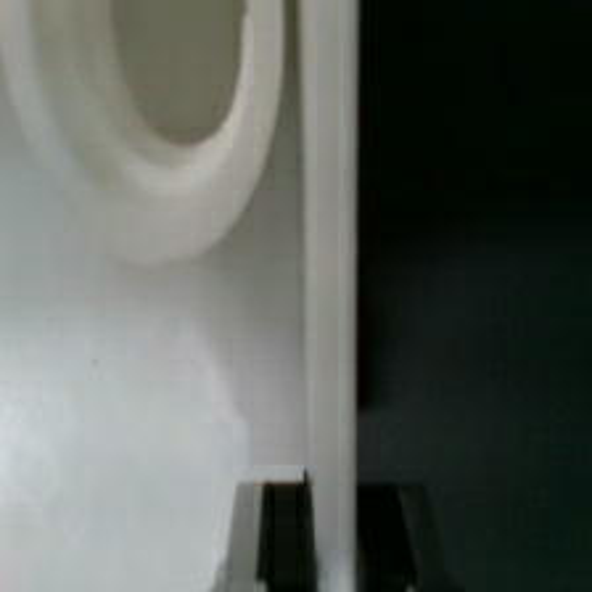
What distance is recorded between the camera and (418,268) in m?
0.092

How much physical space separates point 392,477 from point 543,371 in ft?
0.124

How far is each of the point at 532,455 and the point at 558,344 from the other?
17 millimetres

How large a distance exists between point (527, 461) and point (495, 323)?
0.024 metres

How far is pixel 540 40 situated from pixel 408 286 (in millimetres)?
37

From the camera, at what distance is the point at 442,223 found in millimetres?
90

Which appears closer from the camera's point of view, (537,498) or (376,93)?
(376,93)

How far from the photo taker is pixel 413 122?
0.280ft

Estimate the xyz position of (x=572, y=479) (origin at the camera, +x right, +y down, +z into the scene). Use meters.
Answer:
(0.069, 0.027, 0.106)

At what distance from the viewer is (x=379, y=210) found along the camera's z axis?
0.089m

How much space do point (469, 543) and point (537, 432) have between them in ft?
0.076

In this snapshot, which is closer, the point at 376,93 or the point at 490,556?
the point at 376,93

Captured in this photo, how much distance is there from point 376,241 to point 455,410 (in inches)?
1.24

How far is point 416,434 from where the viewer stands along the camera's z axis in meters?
0.101

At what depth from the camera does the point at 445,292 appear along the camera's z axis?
3.67 inches

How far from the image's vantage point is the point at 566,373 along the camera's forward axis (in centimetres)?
9.9

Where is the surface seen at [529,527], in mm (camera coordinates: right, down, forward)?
(59, 34, 108)

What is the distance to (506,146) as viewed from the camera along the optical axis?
0.087 m

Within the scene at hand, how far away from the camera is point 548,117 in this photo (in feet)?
0.283

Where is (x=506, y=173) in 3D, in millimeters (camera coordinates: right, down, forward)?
(43, -14, 88)

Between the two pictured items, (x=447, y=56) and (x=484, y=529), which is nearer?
(x=447, y=56)
